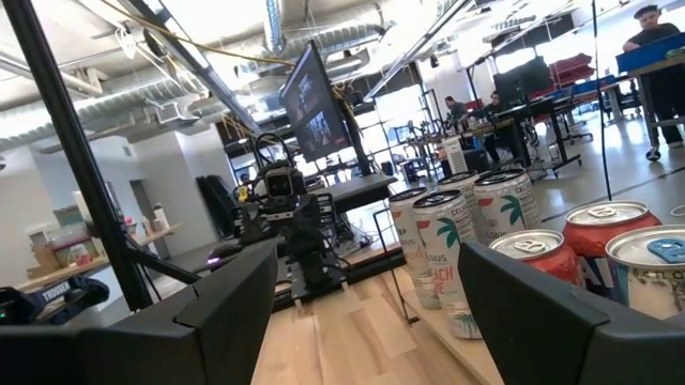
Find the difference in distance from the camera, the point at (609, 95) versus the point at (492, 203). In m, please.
about 4.70 m
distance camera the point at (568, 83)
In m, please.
about 4.54 m
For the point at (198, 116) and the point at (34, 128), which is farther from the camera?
the point at (198, 116)
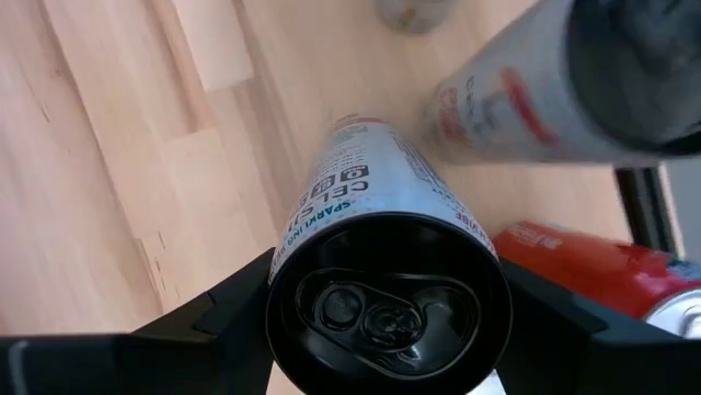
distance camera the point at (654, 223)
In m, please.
about 0.28 m
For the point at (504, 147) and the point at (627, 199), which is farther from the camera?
the point at (627, 199)
